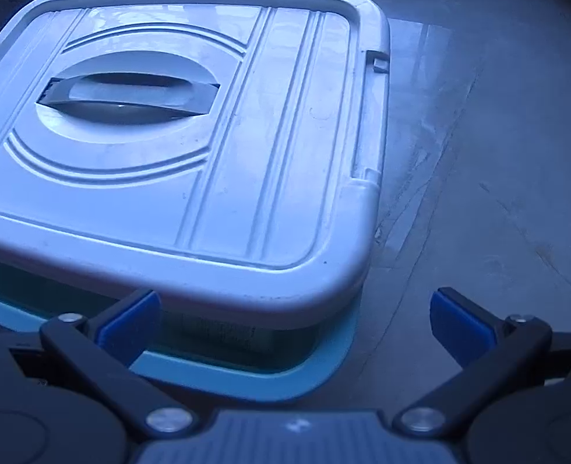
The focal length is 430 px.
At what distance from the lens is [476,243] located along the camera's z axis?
381 mm

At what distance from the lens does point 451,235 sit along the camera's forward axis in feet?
1.272

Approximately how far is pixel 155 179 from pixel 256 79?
0.274 ft

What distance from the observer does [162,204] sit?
0.215m

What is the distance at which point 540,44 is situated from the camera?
0.478 metres

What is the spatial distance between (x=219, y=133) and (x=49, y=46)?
0.181 m

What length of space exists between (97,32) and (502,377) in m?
0.328

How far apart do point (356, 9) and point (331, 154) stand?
11.4cm

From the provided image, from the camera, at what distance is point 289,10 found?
268mm

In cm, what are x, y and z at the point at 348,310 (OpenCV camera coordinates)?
(2.9, 3.6, 19.5)

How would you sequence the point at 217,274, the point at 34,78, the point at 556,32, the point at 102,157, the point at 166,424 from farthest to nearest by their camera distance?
the point at 556,32 → the point at 34,78 → the point at 102,157 → the point at 217,274 → the point at 166,424

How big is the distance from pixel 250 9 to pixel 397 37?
0.292m

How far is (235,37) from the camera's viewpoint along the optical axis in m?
0.260

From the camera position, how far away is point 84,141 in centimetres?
23.6

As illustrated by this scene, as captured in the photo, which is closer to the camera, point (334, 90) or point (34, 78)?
point (334, 90)

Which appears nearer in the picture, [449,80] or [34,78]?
[34,78]

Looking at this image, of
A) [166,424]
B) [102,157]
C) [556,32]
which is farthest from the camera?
[556,32]

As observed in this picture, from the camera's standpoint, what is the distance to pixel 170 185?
0.219 metres

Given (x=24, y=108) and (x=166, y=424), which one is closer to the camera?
(x=166, y=424)

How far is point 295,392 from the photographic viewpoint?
0.595ft

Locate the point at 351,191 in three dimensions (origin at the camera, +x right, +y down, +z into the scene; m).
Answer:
(0.030, -0.019, 0.198)

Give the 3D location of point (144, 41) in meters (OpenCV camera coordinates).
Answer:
(-0.099, -0.130, 0.267)
